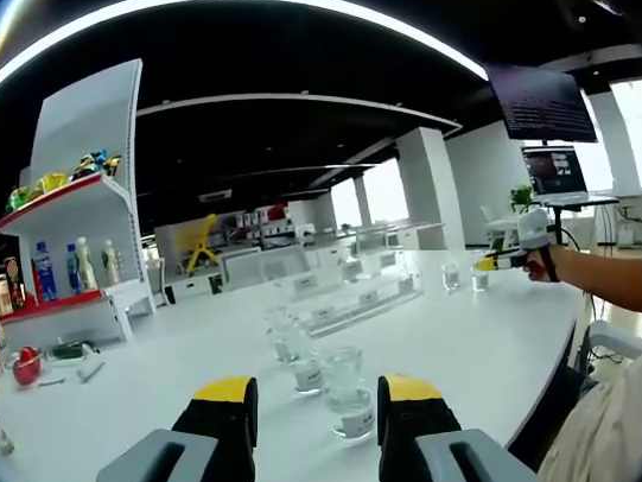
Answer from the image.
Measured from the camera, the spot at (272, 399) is 11 inches away.
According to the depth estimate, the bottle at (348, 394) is 7 inches from the camera.
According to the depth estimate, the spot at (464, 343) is 12 inches from the camera.
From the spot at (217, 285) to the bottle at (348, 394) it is 96 inches.
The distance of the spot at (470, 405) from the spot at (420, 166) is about 190 inches.
